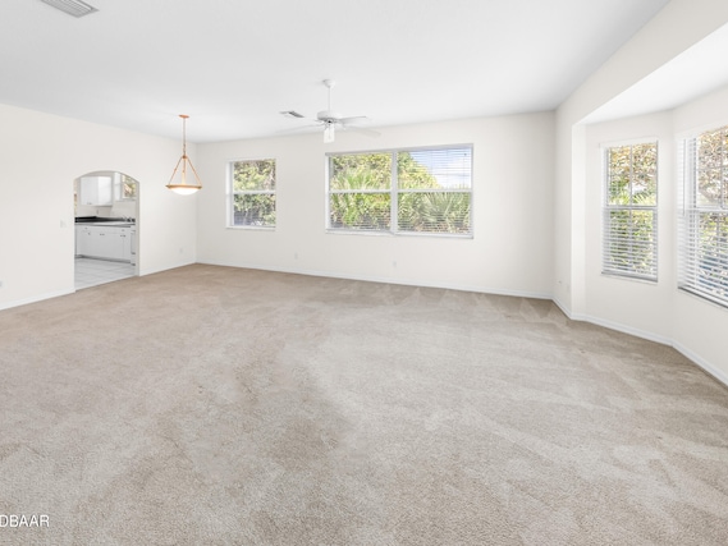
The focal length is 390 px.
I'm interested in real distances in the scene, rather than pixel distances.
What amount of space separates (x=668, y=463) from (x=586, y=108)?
3560mm

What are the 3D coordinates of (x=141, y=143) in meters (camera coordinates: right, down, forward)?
(-4.06, -2.35, 7.10)

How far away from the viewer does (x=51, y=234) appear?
18.8 ft

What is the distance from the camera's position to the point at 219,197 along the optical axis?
8364 millimetres

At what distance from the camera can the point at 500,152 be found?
598cm

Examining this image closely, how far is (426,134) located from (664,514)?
576cm

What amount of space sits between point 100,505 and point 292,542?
89cm

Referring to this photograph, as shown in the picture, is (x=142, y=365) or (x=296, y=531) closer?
(x=296, y=531)

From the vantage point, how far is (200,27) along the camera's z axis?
9.79ft

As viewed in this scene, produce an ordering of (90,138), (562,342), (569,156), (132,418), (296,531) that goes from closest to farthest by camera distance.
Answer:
1. (296,531)
2. (132,418)
3. (562,342)
4. (569,156)
5. (90,138)

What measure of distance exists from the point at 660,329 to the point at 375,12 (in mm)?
3935

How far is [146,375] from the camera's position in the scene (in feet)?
10.1

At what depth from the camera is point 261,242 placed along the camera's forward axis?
8073mm

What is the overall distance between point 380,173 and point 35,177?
513 cm

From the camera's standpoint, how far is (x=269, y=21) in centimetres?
289

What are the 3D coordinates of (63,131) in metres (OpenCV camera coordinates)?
(-4.46, -2.10, 5.75)

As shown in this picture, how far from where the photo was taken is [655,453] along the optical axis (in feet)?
7.09

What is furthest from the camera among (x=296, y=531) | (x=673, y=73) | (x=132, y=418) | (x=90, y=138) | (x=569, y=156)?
(x=90, y=138)

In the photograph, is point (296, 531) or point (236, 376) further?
point (236, 376)

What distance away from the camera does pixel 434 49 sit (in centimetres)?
345

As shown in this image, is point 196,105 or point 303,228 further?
point 303,228

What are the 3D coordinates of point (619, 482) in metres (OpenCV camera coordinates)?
(1.22, 1.00, 1.92)

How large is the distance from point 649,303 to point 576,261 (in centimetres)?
90
